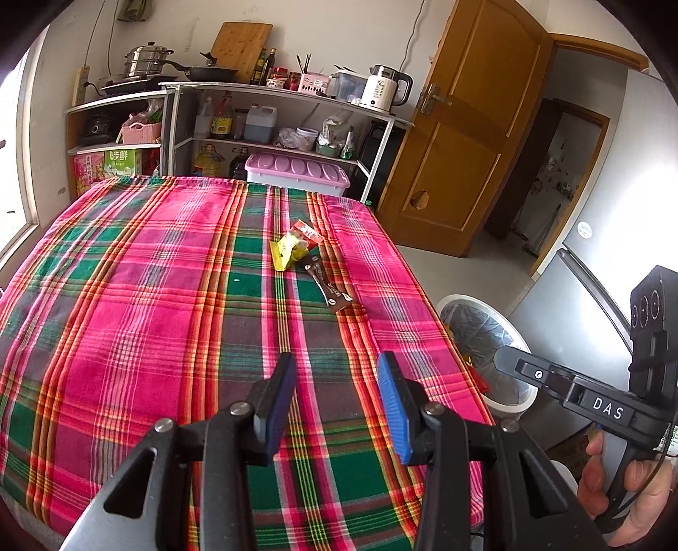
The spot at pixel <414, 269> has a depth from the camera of 142.9 cm.
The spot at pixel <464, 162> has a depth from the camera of 125.6 cm.
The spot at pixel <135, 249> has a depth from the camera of 25.0 cm.
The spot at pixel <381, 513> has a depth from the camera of 13.1 cm.
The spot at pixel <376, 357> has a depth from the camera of 24.0 cm.
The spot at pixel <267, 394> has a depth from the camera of 8.8 cm.
